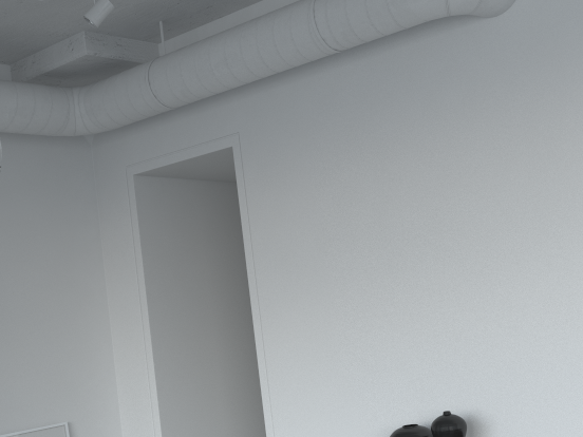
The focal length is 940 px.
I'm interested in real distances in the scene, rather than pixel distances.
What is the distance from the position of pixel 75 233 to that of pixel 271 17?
7.56 feet

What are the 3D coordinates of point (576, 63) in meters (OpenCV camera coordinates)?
(1.28, -0.70, 4.21)

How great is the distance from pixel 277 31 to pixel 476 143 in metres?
1.17

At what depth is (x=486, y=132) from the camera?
4517mm

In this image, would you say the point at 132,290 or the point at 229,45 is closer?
the point at 229,45

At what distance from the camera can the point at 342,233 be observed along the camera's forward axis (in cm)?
510

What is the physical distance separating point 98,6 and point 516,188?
2.18 meters

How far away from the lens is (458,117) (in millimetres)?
4616

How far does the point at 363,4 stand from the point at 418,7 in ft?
0.91

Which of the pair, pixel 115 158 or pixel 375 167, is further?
pixel 115 158

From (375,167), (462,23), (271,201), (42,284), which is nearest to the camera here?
(462,23)

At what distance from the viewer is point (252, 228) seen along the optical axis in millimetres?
5546

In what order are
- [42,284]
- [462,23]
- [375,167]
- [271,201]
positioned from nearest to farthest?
[462,23] → [375,167] → [271,201] → [42,284]

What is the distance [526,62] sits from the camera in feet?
14.4

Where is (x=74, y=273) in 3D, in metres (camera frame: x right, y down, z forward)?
(-1.45, 0.37, 6.29)

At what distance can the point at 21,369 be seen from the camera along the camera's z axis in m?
5.88

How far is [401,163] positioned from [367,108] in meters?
0.37

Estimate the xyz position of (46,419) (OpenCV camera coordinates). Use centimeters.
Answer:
(-155, 128, 596)

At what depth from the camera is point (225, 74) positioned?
5.13 m

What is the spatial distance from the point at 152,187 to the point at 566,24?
314 cm

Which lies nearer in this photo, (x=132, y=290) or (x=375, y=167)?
(x=375, y=167)

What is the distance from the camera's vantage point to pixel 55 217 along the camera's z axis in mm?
6249

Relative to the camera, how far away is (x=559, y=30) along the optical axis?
14.0 ft
